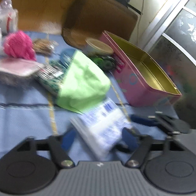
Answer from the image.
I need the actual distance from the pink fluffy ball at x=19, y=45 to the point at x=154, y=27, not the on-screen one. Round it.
72 cm.

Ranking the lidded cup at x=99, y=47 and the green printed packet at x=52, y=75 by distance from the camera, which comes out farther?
The lidded cup.

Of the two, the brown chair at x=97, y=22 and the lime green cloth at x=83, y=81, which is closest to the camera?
The lime green cloth.

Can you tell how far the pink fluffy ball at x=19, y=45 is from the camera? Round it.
15 cm.

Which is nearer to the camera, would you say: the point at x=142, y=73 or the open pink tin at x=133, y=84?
The open pink tin at x=133, y=84.

